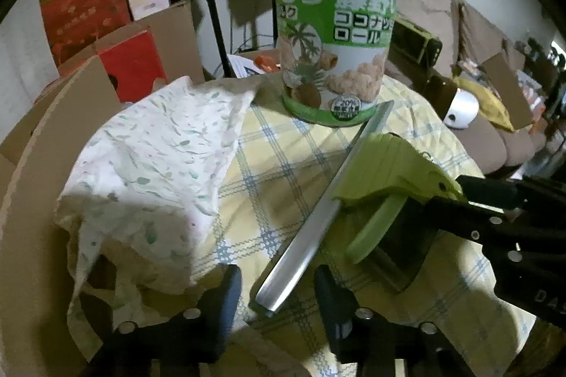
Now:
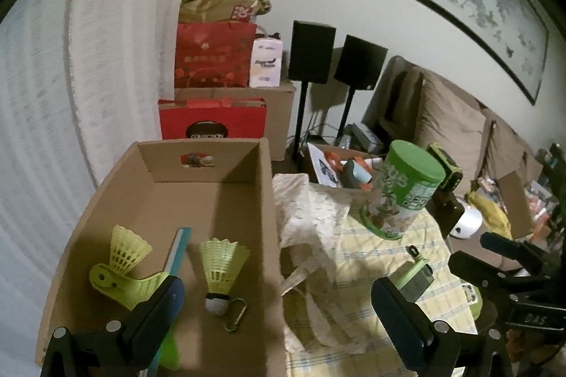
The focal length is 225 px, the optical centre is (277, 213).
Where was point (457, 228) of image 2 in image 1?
[451, 114]
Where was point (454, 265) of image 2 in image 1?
moved
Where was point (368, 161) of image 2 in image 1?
hidden
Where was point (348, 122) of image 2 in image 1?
hidden
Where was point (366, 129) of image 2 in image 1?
hidden
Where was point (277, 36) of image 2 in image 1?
out of view
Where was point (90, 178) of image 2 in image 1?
out of view
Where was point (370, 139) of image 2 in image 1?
hidden
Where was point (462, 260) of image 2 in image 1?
moved
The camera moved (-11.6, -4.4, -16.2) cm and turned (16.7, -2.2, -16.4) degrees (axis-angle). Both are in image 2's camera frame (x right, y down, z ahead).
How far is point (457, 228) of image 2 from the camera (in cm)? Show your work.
In image 1: (451, 114)
Lens distortion: too large to triangulate
Estimated depth ≈ 62.1 cm
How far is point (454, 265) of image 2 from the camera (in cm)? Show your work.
In image 1: it moved, so can't triangulate
Estimated depth ≈ 12.8 cm
